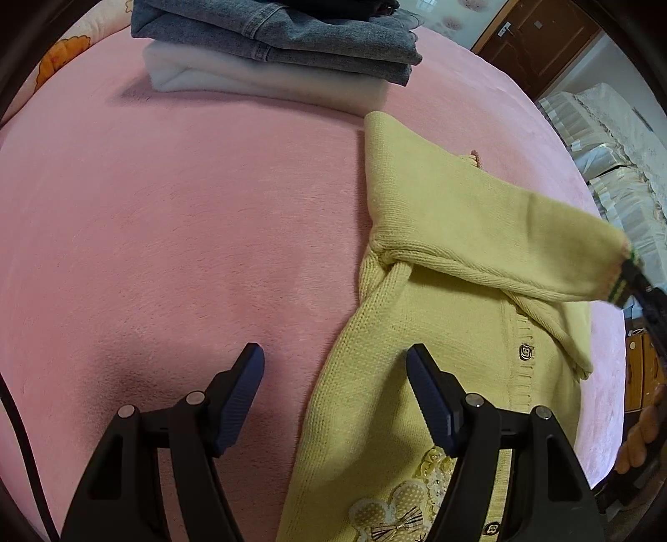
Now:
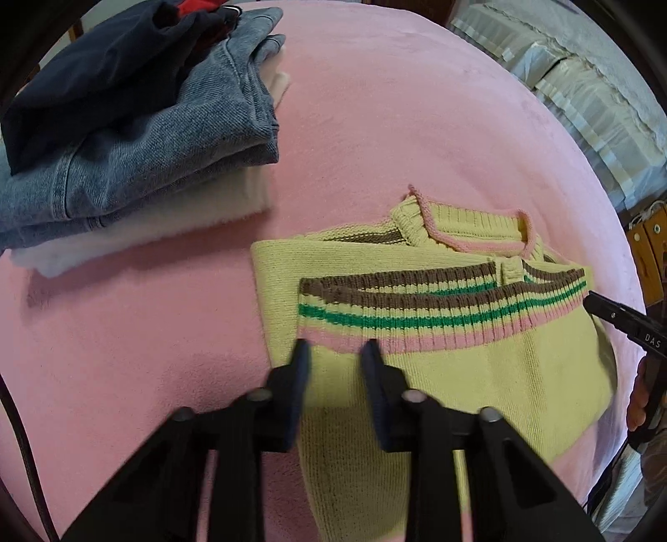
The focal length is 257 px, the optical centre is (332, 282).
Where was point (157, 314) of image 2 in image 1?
[263, 130]
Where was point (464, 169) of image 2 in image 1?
[511, 181]
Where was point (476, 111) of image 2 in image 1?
[530, 160]
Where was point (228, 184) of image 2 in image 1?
[371, 81]
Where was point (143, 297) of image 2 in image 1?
[255, 119]
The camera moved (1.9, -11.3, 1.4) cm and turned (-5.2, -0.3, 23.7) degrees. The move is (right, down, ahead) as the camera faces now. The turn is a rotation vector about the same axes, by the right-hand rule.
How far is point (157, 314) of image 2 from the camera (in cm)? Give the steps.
Same point in image 1: (263, 130)
Lens distortion: too large to triangulate
Depth by eye ≈ 13.3 cm
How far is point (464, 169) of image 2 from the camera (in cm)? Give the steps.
Same point in image 1: (511, 181)
Lens distortion: too large to triangulate
Depth by eye ≈ 21.3 cm
